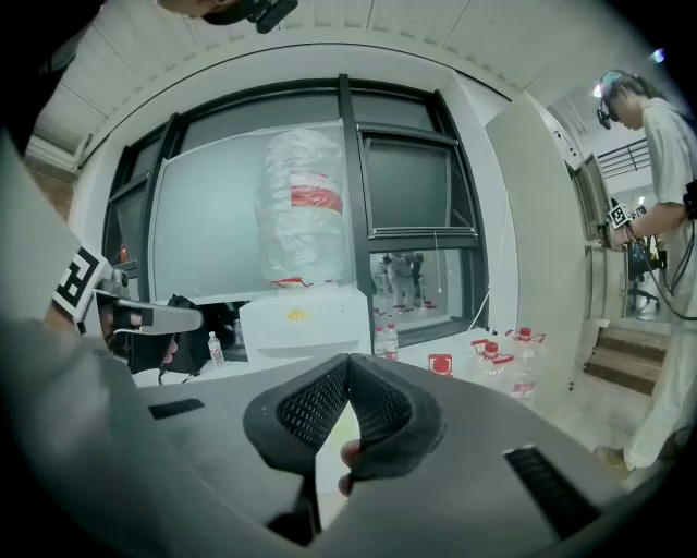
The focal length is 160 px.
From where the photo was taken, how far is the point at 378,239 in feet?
3.164

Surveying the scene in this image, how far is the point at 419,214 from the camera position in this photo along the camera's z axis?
1130mm

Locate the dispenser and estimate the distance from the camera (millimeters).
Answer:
[305, 323], 353 millimeters

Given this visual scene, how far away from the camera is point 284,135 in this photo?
0.369m

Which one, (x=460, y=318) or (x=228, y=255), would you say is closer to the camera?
(x=228, y=255)

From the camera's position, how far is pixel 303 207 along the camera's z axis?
37.7 centimetres

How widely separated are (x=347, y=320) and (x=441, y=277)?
1174 mm

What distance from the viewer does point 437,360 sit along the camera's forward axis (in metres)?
0.602

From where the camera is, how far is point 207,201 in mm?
914

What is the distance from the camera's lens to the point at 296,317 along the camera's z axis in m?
0.351

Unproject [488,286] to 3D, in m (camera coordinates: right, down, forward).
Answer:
(1.012, 0.082, 0.998)

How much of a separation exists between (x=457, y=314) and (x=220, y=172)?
7.372 feet

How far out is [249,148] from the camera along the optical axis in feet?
3.059

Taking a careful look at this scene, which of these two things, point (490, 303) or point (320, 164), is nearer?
point (320, 164)

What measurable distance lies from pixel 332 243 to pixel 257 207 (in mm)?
253

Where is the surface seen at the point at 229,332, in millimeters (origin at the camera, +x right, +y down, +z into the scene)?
(-858, 413, 983)

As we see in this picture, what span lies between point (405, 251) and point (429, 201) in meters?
0.501
